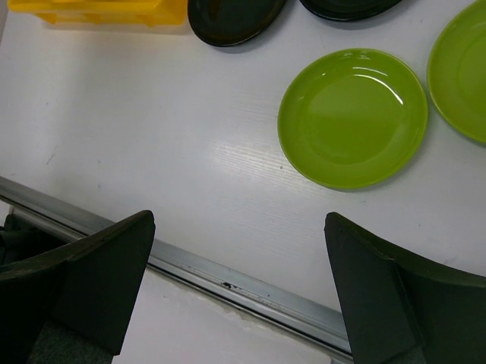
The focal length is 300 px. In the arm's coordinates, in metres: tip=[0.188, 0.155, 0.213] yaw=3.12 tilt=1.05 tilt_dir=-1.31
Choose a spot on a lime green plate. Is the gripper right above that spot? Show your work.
Lime green plate: pixel (353, 114)
Spot straight below the gripper: (324, 217)
Offset right in the picture ≈ 0.036 m
Offset up in the picture ≈ 0.112 m
Picture right, in the arm's axes = (cos(yaw), sin(yaw)) = (cos(3.12), sin(3.12)) = (-1.000, 0.022)
Picture up, in the arm's axes = (-sin(yaw), cos(yaw)) = (-0.022, -1.000)
Move = offset right × picture right + offset up × picture up = 0.036 × (-1.000, 0.022) + 0.112 × (-0.022, -1.000) = (-0.038, -0.111) m
New position = tip + move = (0.188, 0.155) + (-0.038, -0.111) = (0.150, 0.044) m
Distance to move = √((-0.038)² + (-0.111)²) = 0.117 m
Lined up (within 0.02 m)? 0.117 ≥ 0.02, so no
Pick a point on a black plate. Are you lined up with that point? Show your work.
Black plate: pixel (223, 23)
Spot straight below the gripper: (324, 217)
Offset right in the picture ≈ -0.125 m
Offset up in the picture ≈ 0.259 m
Picture right, in the arm's axes = (cos(yaw), sin(yaw)) = (cos(3.12), sin(3.12)) = (-1.000, 0.022)
Picture up, in the arm's axes = (-sin(yaw), cos(yaw)) = (-0.022, -1.000)
Move = offset right × picture right + offset up × picture up = -0.125 × (-1.000, 0.022) + 0.259 × (-0.022, -1.000) = (0.119, -0.262) m
New position = tip + move = (0.188, 0.155) + (0.119, -0.262) = (0.307, -0.107) m
Distance to move = √(0.119² + (-0.262)²) = 0.288 m
Lined up (within 0.02 m)? 0.288 ≥ 0.02, so no
